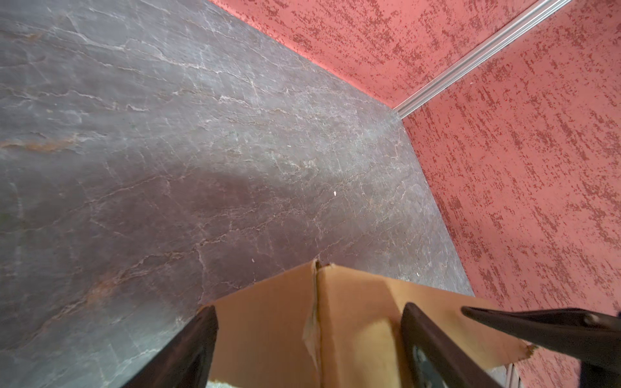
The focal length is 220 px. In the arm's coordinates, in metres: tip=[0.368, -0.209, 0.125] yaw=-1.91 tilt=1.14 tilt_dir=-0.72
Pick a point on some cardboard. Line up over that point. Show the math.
Cardboard: at (309, 330)
Spot straight below the gripper: (306, 318)
Gap right in the image ≈ -0.011 m
Gap up in the image ≈ -0.004 m
Image right, in the arm's axes = (cos(yaw), sin(yaw)) = (cos(-1.91), sin(-1.91)) = (-0.333, -0.943)
Image up, in the arm's axes = (-sin(yaw), cos(yaw)) = (0.943, -0.333)
Move = gap right · image right + gap up · image up = -0.011 · (-0.333, -0.943) + (-0.004) · (0.943, -0.333) = (0.000, 0.012) m
New position = tip + move = (0.368, -0.209) + (0.000, 0.012) = (0.368, -0.197) m
Length of the move = √(0.000² + 0.012²) = 0.012 m
Lined up already (within 0.02 m)? 0.012 < 0.02, so yes
